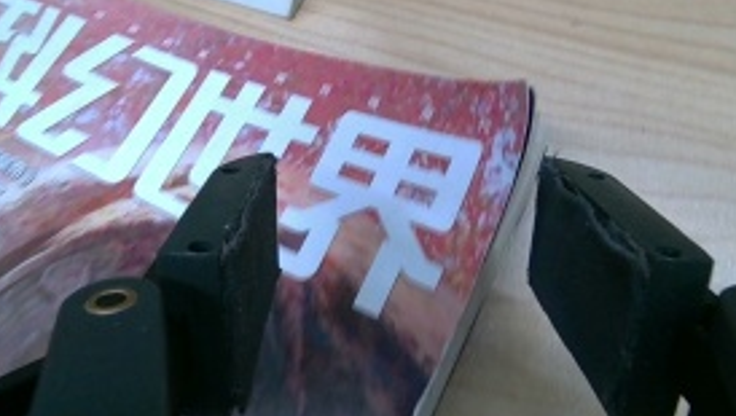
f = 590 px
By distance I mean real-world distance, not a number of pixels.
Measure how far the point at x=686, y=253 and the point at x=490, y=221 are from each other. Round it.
4cm

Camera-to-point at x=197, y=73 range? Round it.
16cm

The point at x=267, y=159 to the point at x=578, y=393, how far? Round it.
8cm

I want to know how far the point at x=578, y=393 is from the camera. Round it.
12cm

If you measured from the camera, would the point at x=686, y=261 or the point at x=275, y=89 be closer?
the point at x=686, y=261

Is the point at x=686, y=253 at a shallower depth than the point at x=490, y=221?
yep

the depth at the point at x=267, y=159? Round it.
10cm

